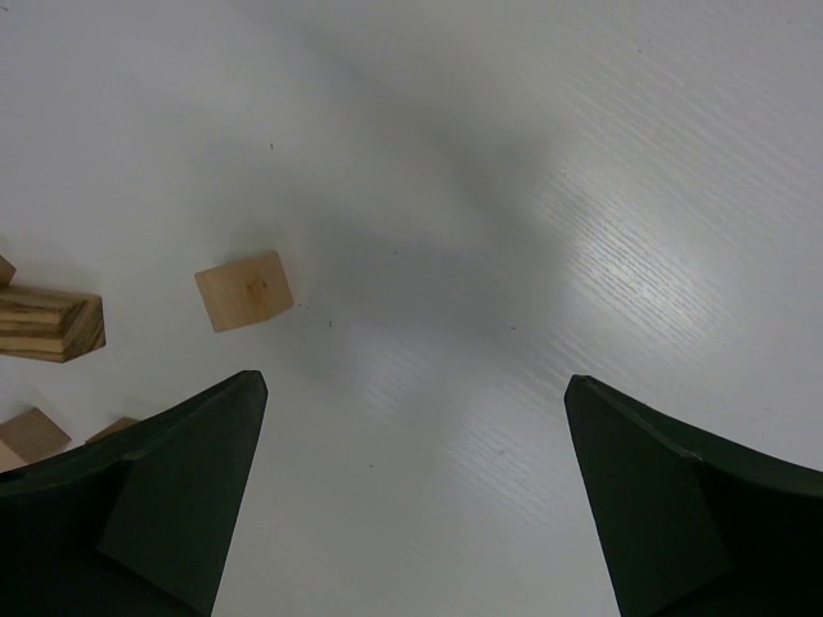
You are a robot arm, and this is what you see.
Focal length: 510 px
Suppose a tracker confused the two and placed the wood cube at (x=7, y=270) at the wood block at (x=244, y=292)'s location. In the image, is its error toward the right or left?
right
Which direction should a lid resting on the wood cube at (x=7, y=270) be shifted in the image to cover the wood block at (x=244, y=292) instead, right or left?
right
